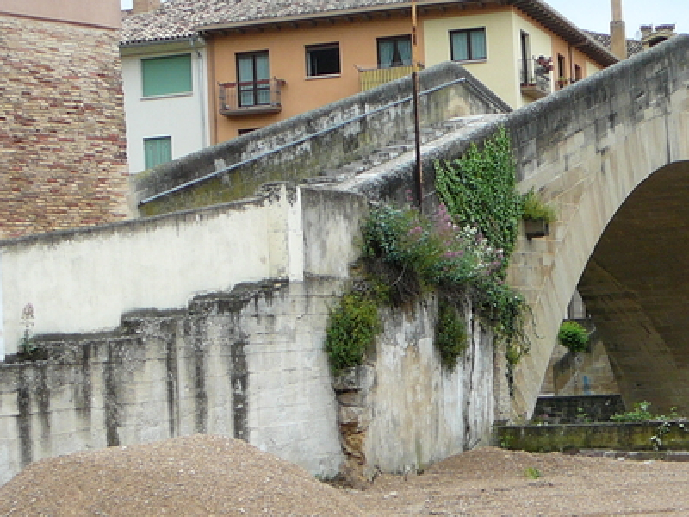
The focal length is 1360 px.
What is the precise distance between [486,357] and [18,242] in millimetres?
4834

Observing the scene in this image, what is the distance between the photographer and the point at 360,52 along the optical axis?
32.9 metres

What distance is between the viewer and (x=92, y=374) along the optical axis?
763 cm

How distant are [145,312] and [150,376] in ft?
2.59

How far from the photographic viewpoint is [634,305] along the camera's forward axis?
2362 cm

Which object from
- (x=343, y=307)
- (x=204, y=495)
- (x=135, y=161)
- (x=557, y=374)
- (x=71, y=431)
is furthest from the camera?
(x=135, y=161)

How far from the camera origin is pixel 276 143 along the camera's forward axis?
14106 millimetres

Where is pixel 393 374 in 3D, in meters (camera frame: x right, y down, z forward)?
(0.36, 0.85, 9.94)

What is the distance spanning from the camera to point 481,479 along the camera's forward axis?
9.86 meters

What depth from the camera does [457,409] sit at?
11048mm

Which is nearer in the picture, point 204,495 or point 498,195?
point 204,495

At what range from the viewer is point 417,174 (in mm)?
11162

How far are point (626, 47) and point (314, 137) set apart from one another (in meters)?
32.7

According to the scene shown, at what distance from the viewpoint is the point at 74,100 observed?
475 inches

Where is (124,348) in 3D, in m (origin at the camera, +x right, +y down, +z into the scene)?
(-1.25, 0.52, 7.84)

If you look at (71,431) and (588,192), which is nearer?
(71,431)

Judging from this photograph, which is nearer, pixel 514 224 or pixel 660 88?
pixel 514 224

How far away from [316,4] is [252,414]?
25.8 m

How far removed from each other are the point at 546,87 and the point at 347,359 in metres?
25.4

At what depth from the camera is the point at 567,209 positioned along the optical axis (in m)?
14.4

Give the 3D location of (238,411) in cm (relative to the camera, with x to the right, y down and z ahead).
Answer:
(-66, 95, 854)

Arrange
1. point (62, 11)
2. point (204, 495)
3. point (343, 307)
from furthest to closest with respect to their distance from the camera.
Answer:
point (62, 11) → point (343, 307) → point (204, 495)

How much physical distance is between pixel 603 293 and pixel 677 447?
12.1 metres
